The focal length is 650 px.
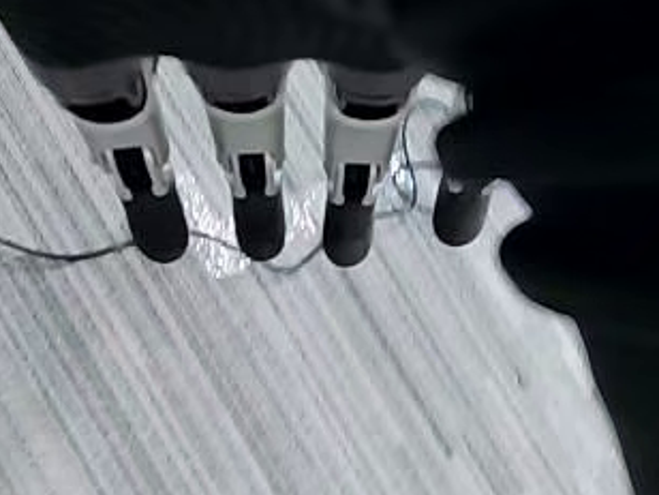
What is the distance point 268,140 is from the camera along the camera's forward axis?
157mm

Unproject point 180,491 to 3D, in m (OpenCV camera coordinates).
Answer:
(-0.143, 0.235, 0.596)

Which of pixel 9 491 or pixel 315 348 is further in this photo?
pixel 315 348

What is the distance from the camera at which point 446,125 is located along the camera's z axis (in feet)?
0.25

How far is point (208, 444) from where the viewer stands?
627 millimetres

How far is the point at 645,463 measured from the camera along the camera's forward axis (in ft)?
0.23

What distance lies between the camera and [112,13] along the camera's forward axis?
0.292 ft

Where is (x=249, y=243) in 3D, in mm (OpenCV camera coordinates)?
(-25, -1, 199)

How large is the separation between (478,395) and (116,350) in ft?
1.50

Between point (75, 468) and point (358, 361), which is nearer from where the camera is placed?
point (75, 468)

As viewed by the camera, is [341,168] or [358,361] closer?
[341,168]

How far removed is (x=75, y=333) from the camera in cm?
60.5

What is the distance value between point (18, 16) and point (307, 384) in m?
0.65

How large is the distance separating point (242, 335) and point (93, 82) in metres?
0.60

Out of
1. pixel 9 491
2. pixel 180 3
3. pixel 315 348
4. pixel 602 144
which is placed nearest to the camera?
pixel 602 144

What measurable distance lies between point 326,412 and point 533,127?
2.214ft

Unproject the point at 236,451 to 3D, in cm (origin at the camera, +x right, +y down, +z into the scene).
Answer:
(-9.6, 20.8, 64.0)

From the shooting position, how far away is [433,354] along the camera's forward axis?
32.02 inches

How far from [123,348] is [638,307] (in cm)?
61.2

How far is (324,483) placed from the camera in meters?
0.68

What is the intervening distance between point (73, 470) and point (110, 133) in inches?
20.28

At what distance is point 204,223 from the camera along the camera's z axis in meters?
0.72

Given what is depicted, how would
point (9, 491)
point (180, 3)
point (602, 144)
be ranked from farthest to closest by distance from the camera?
point (9, 491)
point (180, 3)
point (602, 144)
